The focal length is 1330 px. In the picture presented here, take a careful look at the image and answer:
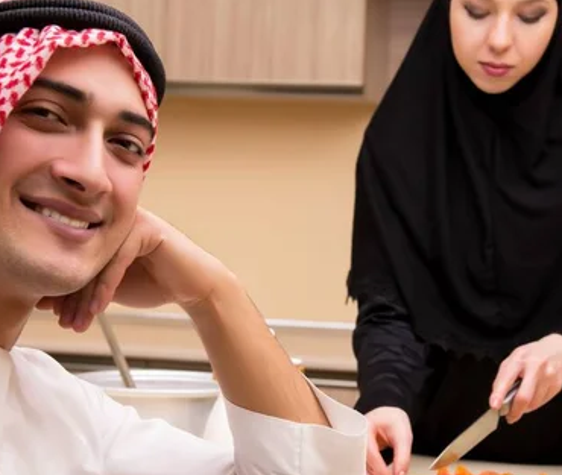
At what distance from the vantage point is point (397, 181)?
6.64ft

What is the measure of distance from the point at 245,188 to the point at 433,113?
146 centimetres

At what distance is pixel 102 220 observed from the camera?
1.10 metres

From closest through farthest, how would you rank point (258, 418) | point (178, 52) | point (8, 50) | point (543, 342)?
point (8, 50) → point (258, 418) → point (543, 342) → point (178, 52)

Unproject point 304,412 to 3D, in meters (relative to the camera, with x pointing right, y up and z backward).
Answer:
(0.02, -0.16, -1.25)

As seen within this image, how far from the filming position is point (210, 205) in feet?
11.6

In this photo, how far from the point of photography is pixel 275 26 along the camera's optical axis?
3154 mm

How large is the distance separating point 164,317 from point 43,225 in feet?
7.74

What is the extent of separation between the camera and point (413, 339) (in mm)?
1904

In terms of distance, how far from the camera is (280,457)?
4.02 feet

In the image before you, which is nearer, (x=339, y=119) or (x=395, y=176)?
(x=395, y=176)

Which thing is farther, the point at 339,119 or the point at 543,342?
the point at 339,119

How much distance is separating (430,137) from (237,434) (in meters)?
0.92

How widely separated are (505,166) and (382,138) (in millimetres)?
193

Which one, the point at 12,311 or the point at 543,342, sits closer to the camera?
the point at 12,311

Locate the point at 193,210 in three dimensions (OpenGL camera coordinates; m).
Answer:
(-0.23, 0.07, -3.54)

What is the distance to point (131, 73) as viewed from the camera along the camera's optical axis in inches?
44.5

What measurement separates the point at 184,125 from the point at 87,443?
7.90ft

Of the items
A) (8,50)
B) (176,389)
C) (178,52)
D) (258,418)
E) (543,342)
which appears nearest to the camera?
(8,50)

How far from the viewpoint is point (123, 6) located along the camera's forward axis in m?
3.23

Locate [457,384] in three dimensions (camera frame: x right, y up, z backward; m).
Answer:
(0.26, -0.22, -1.95)

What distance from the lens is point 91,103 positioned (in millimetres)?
1071

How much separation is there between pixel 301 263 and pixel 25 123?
2428mm
